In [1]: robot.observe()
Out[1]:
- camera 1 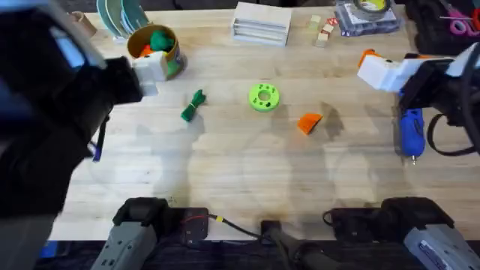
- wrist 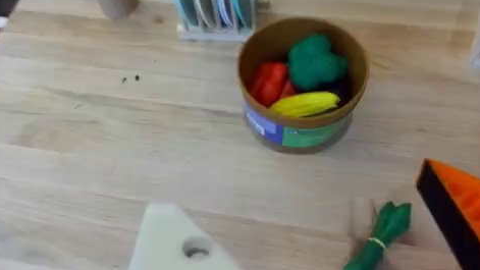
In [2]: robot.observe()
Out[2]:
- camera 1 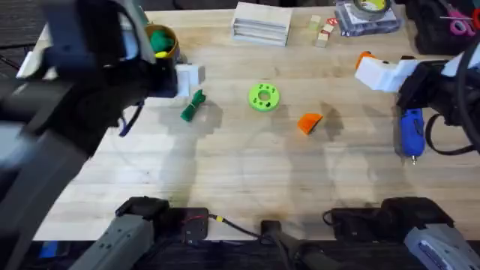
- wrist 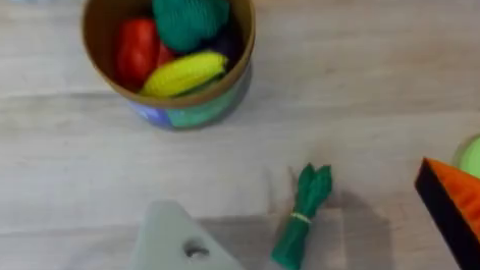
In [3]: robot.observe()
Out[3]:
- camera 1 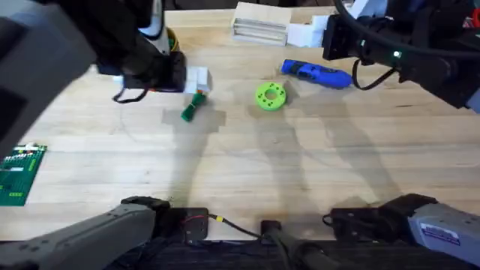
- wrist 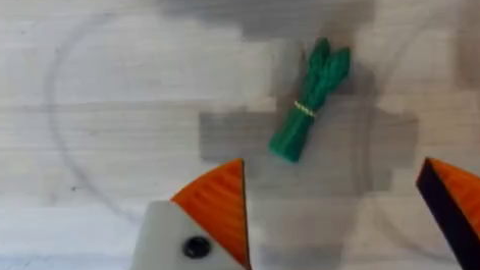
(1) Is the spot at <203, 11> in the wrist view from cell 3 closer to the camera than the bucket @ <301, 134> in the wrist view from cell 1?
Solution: yes
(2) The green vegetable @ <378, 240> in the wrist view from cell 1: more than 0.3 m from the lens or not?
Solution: yes
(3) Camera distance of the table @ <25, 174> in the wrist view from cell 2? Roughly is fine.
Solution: 0.37 m
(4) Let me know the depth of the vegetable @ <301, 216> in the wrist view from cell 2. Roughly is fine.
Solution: 0.33 m
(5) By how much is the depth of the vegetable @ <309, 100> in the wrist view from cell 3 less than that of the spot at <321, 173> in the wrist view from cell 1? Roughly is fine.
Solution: 0.15 m
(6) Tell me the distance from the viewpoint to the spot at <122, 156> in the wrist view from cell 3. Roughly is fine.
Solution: 0.33 m
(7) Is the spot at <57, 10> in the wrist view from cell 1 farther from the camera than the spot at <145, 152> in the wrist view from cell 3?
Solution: yes
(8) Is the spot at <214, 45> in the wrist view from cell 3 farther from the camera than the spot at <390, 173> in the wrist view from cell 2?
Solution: no
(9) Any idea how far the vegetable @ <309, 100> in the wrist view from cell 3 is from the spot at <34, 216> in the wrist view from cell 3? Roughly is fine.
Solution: 0.27 m
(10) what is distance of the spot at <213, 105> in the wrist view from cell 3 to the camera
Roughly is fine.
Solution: 0.32 m
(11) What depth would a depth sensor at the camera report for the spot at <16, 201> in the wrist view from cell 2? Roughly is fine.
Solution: 0.36 m
